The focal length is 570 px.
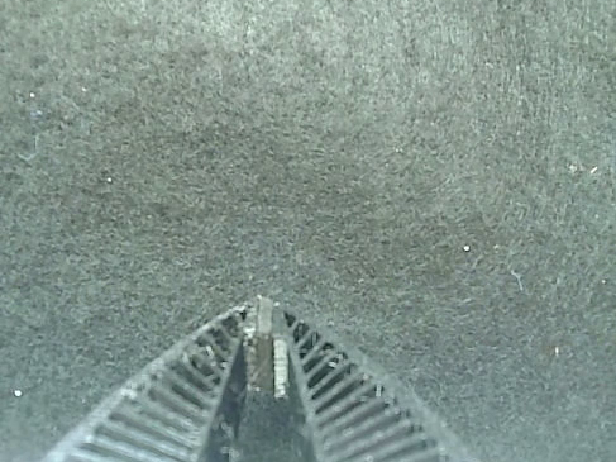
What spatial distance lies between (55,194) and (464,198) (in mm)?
107

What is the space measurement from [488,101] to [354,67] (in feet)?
0.124

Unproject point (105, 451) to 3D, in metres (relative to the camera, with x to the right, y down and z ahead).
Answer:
(-0.031, 0.034, 0.089)

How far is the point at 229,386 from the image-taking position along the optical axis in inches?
4.29

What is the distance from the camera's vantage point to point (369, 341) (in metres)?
0.147

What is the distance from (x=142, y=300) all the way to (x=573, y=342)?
11.2 centimetres

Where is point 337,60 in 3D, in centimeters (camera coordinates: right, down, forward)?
(0.8, -4.6, 15.6)

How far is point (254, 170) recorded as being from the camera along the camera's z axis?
0.151m

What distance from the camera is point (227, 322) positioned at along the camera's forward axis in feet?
0.411

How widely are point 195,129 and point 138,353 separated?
2.36 inches

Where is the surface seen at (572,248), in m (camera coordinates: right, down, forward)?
(0.070, 0.005, 0.152)

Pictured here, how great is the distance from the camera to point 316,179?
15.2 cm

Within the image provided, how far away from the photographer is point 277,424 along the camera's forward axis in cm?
13.8

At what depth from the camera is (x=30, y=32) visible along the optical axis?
15.2 centimetres

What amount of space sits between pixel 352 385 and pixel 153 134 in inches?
3.38

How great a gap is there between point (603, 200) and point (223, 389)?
0.373 ft

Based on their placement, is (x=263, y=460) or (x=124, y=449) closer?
(x=124, y=449)

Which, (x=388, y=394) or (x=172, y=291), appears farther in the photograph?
(x=172, y=291)

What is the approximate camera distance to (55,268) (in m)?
0.146

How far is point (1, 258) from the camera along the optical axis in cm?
14.6
